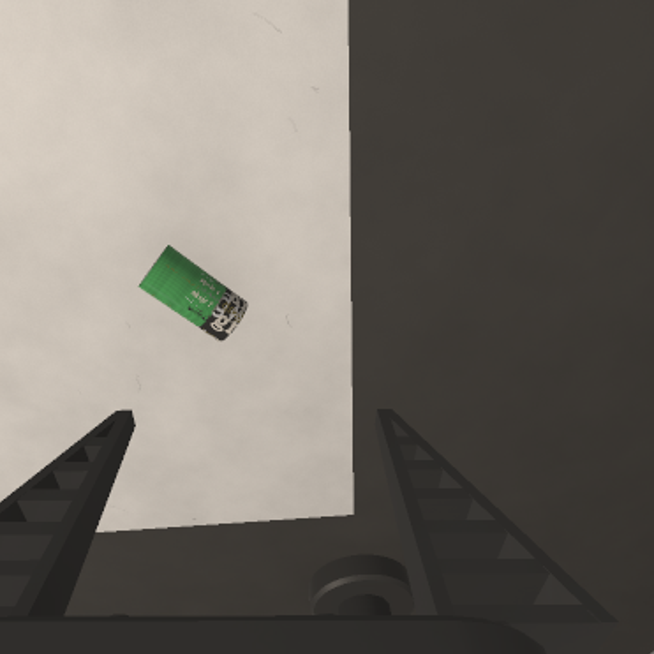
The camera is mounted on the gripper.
the spot at pixel 55,309/the spot at pixel 311,423 closer to camera:
The spot at pixel 55,309.
nearest pick (the spot at pixel 328,353, the battery at pixel 194,295):
The battery at pixel 194,295.
farther of the spot at pixel 450,14 and the spot at pixel 639,311:
The spot at pixel 639,311.
the spot at pixel 23,247 camera distance:
218 mm.
